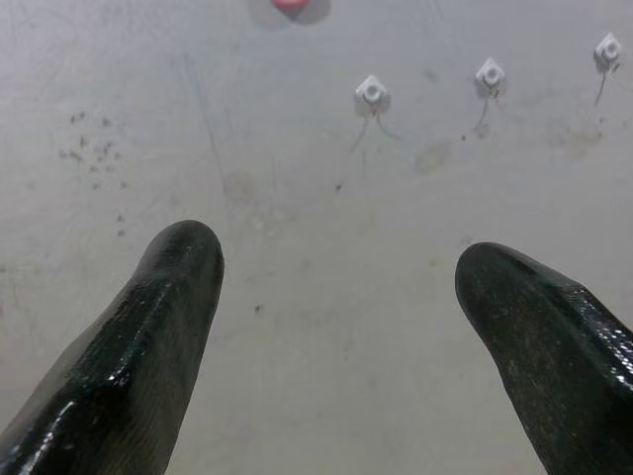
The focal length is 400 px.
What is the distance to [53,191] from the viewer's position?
614 mm

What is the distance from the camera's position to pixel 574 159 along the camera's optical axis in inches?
29.75

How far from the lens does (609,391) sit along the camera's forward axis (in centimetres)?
5.9

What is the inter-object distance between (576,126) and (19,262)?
3.254 ft

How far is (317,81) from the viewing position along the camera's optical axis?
2.136 feet

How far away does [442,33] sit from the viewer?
2.202ft

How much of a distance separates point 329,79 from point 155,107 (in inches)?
10.98

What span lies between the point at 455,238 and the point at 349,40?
39.2 cm

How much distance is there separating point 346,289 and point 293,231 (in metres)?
0.144

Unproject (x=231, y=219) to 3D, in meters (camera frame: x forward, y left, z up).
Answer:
(0.666, 0.145, 0.029)

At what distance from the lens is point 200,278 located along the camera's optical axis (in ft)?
0.286

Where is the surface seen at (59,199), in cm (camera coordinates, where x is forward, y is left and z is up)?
(61.8, 40.2, 5.8)

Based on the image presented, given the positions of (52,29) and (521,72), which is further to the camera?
(521,72)

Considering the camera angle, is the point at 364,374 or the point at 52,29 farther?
the point at 364,374

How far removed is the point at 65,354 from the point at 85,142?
2.150 ft

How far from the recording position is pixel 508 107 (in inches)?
28.08

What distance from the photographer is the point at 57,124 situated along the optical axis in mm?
599

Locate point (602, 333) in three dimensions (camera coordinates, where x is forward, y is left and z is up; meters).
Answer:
(0.063, -0.045, -0.015)

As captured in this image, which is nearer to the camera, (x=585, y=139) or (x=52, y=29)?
(x=52, y=29)

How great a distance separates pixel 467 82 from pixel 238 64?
0.389 metres

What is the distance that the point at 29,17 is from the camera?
57.4 centimetres
